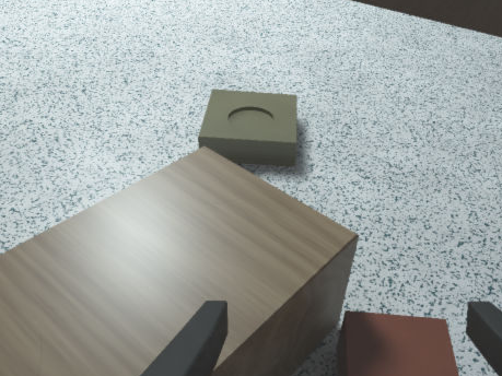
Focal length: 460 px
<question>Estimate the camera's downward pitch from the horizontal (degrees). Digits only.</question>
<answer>39</answer>
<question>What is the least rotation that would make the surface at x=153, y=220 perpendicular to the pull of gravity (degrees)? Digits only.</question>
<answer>0</answer>
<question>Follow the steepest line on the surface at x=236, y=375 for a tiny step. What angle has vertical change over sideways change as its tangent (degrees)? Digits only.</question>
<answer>90</answer>
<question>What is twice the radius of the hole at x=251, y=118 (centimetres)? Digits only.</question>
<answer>3.3</answer>
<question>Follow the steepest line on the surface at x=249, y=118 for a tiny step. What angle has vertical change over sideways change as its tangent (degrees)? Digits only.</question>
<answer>0</answer>
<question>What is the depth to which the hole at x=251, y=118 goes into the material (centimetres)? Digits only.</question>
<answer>0.3</answer>
